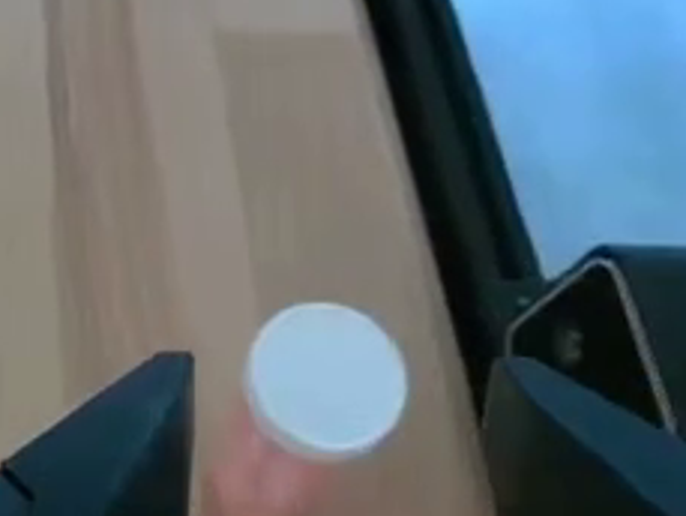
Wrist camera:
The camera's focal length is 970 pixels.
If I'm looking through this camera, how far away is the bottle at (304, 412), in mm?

165

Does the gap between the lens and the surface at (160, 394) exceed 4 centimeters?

Yes

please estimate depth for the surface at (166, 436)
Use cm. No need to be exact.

8

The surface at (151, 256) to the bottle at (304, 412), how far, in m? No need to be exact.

0.09

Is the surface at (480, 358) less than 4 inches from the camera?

No

